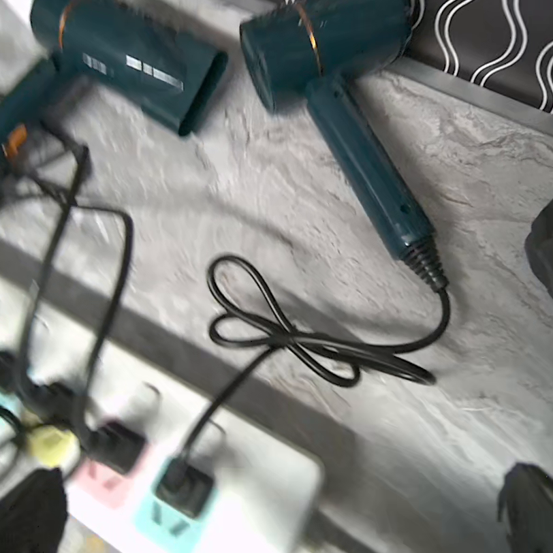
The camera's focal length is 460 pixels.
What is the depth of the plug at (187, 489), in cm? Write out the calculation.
Actual size ≈ 2.4 cm
Edge pixels: (163, 474), (207, 501)
Apparent size = √((207 - 163)² + (501 - 474)²) = 52 px
Distance from the camera = focal length × actual size / apparent size = 460 × 2.4 / 52 = 21.2 cm
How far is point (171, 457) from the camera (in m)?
0.232
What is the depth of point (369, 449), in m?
0.255
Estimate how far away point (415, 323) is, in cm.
28.2
